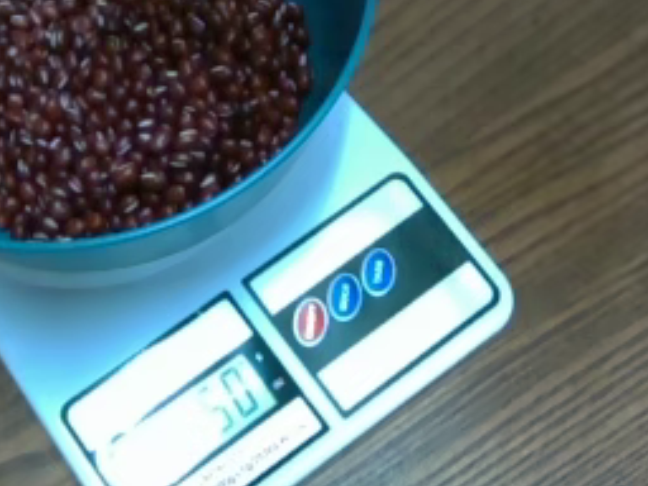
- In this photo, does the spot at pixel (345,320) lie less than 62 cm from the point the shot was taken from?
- yes
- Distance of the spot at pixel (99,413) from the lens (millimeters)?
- It's roughly 255 mm from the lens.
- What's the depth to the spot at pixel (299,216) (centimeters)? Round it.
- I'd say 28 cm.
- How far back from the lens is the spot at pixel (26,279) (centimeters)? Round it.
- Close to 26 cm.
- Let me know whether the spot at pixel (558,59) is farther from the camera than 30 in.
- no
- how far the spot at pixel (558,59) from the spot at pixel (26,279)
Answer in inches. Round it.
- Around 9 in.
